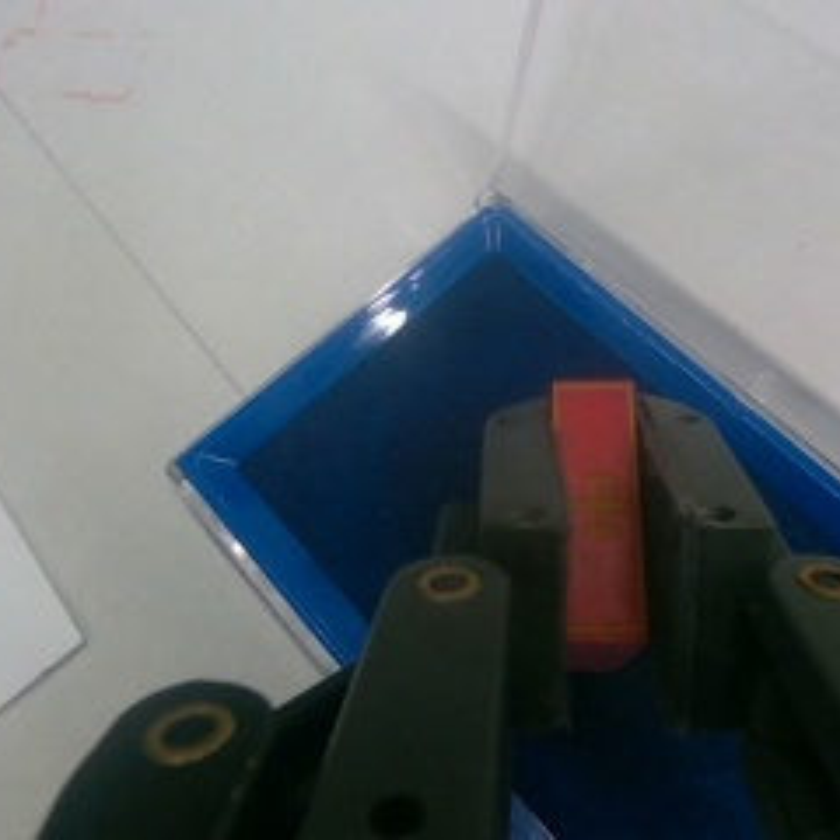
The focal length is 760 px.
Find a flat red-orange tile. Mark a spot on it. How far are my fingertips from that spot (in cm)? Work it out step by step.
Where the fingertips would meet: pixel (583, 463), depth ≈ 11.2 cm
Flat red-orange tile: pixel (600, 540), depth ≈ 9.2 cm
Ahead = object depth - fingertip depth = 9.2 - 11.2 = -2.0 cm
Right of the fingertips ≈ 0.0 cm
Down from the fingertips ≈ 0.8 cm
Total distance = √(ahead² + right² + down²) = √((-2.0)² + 0.0² + 0.8²) = 2.2 cm
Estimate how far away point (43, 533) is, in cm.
15.4
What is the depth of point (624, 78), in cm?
19.3
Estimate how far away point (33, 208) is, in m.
0.188
